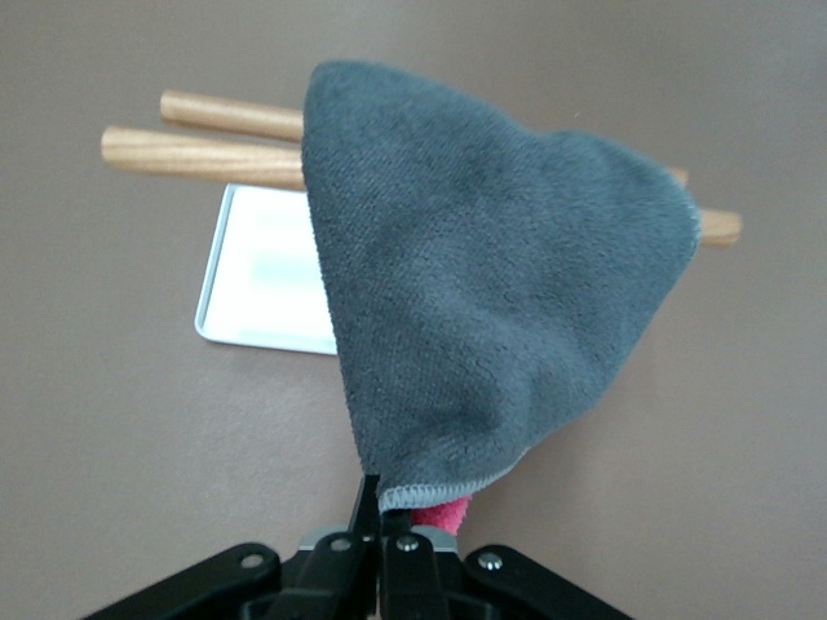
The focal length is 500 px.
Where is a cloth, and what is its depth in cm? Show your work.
Pixel: (500, 258)
Opposite edges: (327, 294), (697, 222)
Size in the image = sqrt((697 - 327)^2 + (294 - 222)^2) = 377 px
Actual size ≈ 12.1 cm
Distance = focal length * actual size / size in the image = 500 * 12.1 / 377 = 16.0 cm
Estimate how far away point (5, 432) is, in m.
0.255
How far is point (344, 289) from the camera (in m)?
0.149
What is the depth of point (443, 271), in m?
0.150
